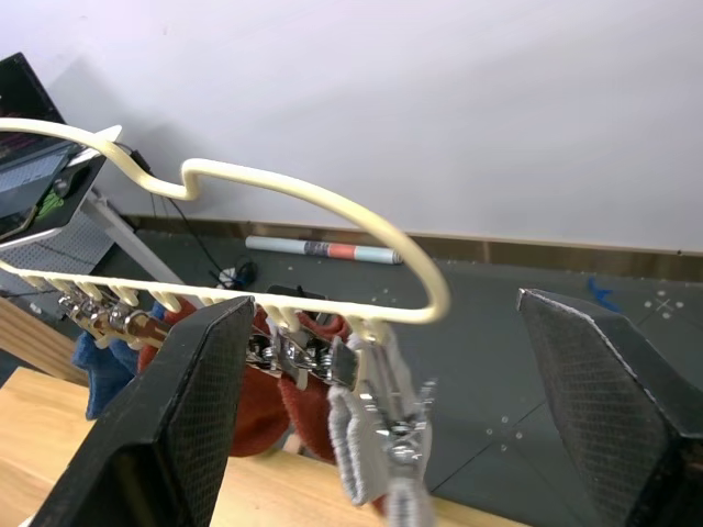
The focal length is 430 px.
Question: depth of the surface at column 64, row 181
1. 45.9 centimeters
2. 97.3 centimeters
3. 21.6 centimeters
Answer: 2.

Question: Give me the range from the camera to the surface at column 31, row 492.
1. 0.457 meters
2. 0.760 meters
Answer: 1.

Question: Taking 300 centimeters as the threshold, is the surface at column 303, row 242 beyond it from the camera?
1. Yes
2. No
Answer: 2.

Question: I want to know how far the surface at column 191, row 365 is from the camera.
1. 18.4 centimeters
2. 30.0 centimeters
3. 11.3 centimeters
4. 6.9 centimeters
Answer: 4.

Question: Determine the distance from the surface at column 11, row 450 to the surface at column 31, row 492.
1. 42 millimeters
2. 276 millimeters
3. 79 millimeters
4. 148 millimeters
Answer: 3.

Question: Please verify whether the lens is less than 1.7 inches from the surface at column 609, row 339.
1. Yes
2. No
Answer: 2.

